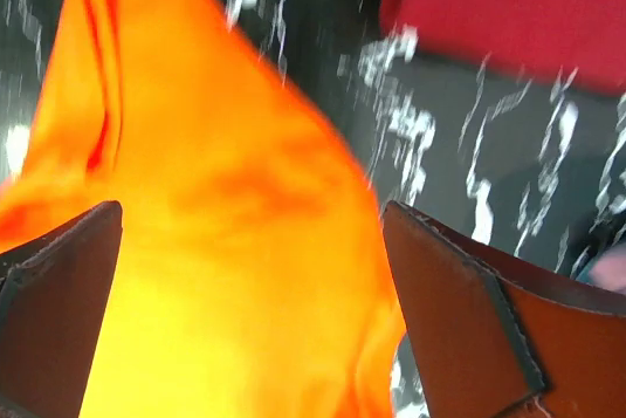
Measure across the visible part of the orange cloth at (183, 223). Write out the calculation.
Actual size ≈ 27.2 cm
Edges: (35, 119), (390, 369)
Apparent size = √((390 − 35)² + (369 − 119)²) = 434 px
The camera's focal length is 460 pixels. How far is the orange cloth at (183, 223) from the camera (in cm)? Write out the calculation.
Distance = focal length × actual size ÷ apparent size = 460 × 27.2 ÷ 434 = 28.8 cm
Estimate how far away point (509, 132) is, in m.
0.29
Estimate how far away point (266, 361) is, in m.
0.28
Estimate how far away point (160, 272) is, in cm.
26.8
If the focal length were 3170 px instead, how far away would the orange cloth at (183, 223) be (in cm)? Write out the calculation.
Distance = focal length × actual size ÷ apparent size = 3170 × 27.2 ÷ 434 = 198.7 cm
